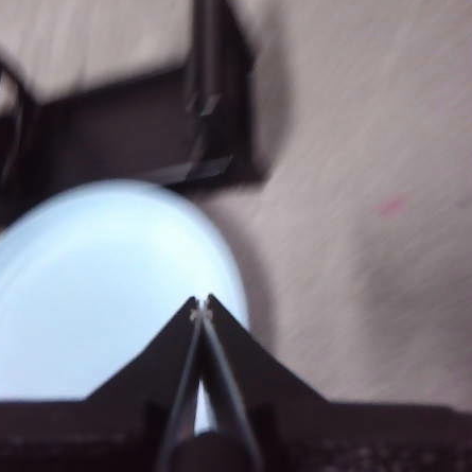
Question: 60 mm forward along the gripper axis — would that still leave it short of the blue plate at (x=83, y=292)? Return a boolean.
Answer: True

Question: Estimate the straight-line distance from the gripper tips to the plate rack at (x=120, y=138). Give it in mm. Roughly is fine.
Answer: 244 mm.

Question: Where's the blue plate relative to the claw, left or right?
Answer: Left.

